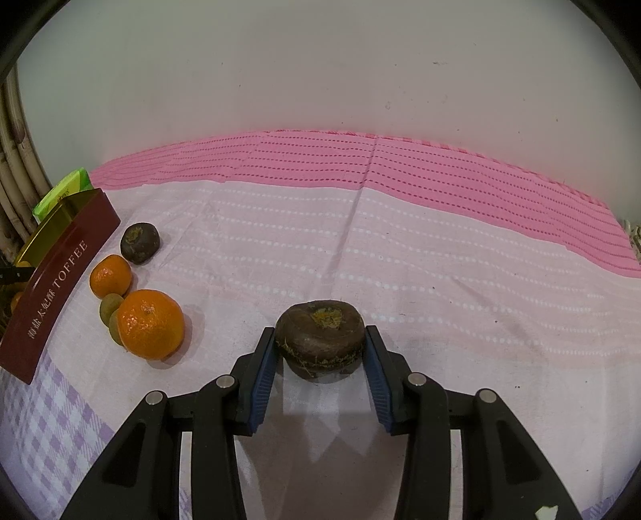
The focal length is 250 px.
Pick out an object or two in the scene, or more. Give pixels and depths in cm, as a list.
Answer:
- large mandarin (150, 324): 10.4 cm
- pink cloth (440, 248): 16.4 cm
- small mandarin (111, 275): 13.3 cm

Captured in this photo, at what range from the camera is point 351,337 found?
0.100 meters

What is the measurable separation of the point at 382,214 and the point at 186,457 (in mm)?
209

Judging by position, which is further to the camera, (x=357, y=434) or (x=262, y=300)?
(x=262, y=300)

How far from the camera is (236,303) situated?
0.145m

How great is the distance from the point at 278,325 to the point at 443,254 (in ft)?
0.407

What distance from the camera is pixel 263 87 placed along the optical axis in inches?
10.78

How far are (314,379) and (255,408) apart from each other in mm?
49

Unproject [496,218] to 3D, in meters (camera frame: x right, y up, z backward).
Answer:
(0.169, 0.050, -0.187)

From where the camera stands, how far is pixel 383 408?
72 millimetres

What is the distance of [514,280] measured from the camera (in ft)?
0.464

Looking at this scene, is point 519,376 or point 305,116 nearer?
point 519,376

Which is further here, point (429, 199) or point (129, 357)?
point (429, 199)

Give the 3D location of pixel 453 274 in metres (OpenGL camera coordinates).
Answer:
(0.090, -0.002, -0.148)

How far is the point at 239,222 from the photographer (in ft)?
0.636

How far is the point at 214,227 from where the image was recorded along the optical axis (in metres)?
0.193

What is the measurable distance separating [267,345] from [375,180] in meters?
0.184

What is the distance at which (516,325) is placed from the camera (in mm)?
119
